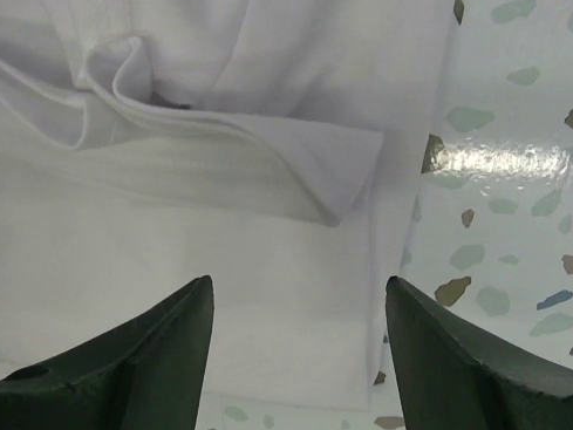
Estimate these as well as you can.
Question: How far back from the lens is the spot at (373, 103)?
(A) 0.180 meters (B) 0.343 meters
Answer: (A)

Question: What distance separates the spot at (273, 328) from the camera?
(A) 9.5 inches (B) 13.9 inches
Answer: (A)

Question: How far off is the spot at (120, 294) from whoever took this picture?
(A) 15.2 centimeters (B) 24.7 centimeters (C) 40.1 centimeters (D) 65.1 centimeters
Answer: (B)

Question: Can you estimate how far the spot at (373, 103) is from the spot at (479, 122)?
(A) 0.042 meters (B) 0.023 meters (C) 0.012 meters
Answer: (A)

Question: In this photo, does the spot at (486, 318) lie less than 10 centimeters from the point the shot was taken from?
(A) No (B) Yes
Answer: (A)

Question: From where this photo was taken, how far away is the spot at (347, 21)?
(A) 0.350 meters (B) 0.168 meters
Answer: (B)

